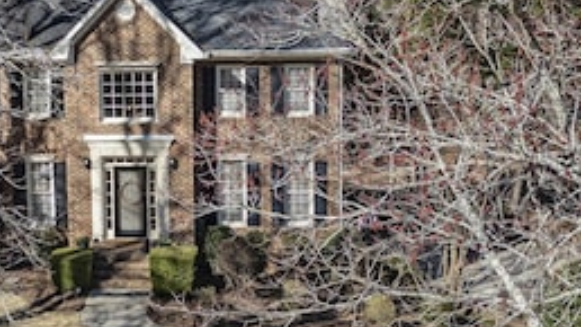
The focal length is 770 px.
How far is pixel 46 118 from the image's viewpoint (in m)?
19.3

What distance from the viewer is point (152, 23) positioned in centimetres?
1893

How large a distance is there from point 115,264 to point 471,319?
8224 millimetres

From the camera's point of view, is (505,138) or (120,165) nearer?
(505,138)

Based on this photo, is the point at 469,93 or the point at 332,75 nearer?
the point at 469,93

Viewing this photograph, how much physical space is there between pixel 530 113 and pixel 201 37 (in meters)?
13.9

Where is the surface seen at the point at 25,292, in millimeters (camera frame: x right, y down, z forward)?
(-5914, 2903, 16626)

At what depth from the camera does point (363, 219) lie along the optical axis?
25.2 ft

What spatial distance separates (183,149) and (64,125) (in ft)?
10.5

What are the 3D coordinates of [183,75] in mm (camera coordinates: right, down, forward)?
(-2684, -2189, 19105)

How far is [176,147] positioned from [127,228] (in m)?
2.69

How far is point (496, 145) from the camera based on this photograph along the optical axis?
720 cm

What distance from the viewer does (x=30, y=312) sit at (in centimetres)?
1542

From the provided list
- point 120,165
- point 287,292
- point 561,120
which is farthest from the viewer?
point 120,165

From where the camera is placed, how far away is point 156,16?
61.5ft

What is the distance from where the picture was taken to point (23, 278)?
1759 cm

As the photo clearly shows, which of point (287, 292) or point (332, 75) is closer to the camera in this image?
point (287, 292)

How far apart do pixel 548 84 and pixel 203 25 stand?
46.0 feet

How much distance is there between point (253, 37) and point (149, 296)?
22.8 ft

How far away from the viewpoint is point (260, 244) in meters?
18.3

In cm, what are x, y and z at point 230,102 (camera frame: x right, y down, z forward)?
(-158, -156, 1993)

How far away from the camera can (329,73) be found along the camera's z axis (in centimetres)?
1956

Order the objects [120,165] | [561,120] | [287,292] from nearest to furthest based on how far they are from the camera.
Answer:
[561,120], [287,292], [120,165]
